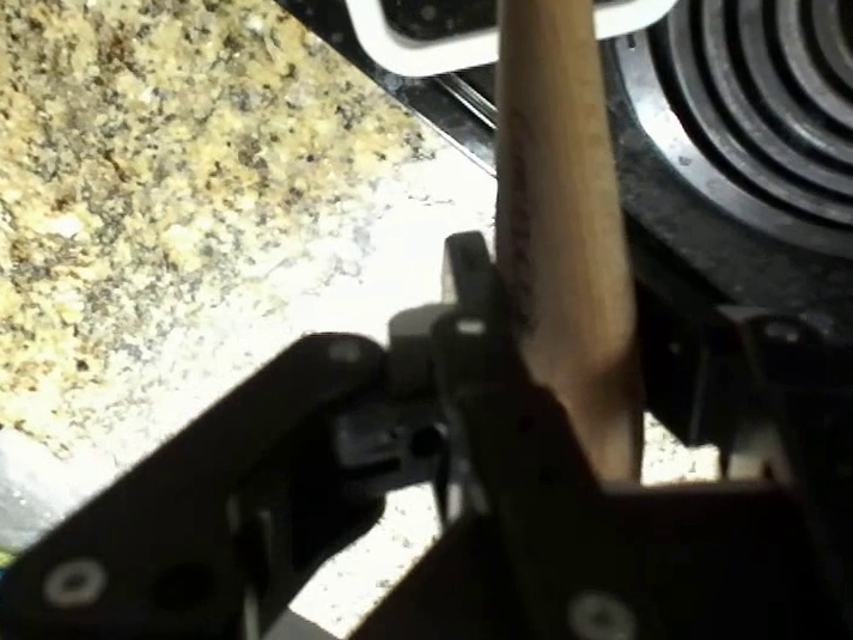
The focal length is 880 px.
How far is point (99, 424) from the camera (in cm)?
56.9
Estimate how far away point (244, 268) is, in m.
0.480
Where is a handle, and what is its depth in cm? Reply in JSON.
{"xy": [558, 139], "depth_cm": 14.6}
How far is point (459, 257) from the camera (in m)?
0.152
